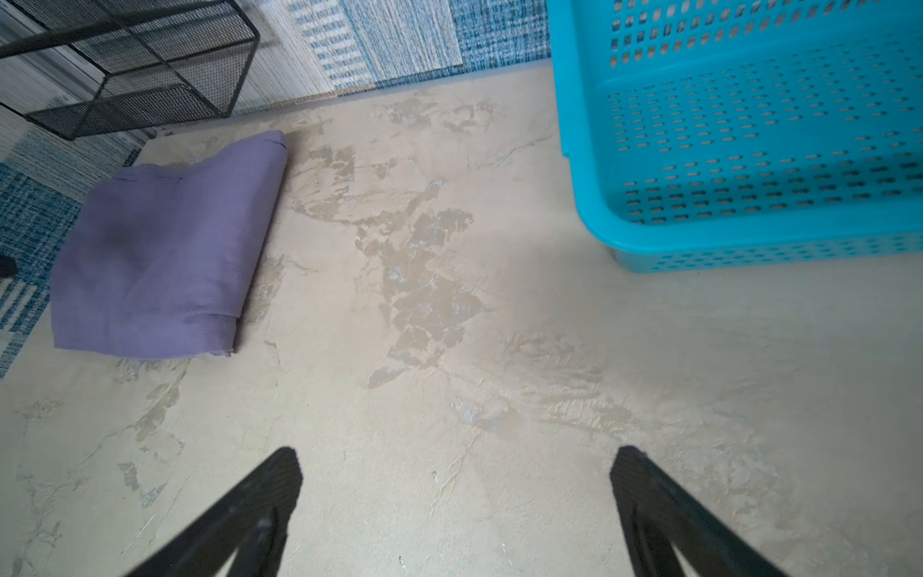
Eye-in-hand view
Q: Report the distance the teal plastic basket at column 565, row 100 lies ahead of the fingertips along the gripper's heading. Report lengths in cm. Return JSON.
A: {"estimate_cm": 15.8}
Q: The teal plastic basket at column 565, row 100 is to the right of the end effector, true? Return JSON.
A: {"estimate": true}
